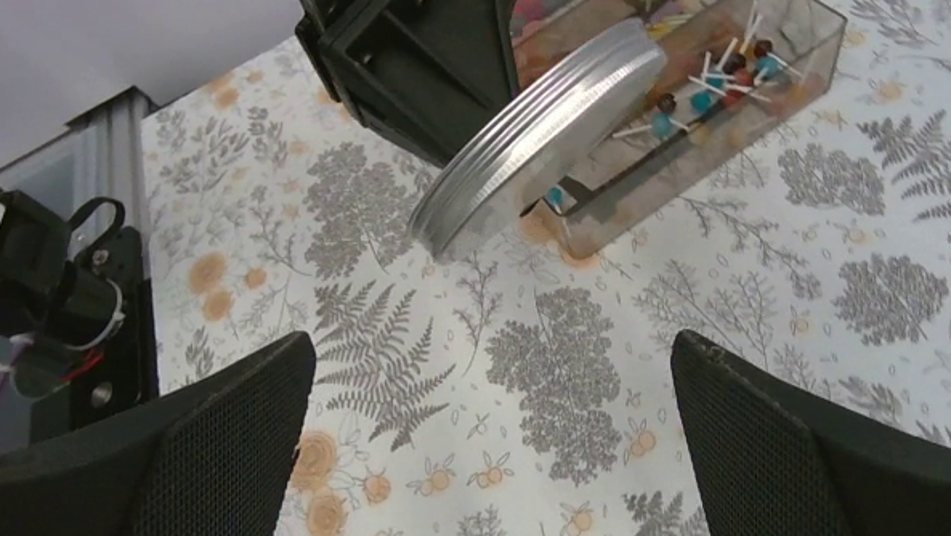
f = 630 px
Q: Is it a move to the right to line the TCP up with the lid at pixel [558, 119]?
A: yep
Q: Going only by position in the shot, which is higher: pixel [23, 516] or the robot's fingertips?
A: the robot's fingertips
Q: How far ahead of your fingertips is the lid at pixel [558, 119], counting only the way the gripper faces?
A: 3.0 cm
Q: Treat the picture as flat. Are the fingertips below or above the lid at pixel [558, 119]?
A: below
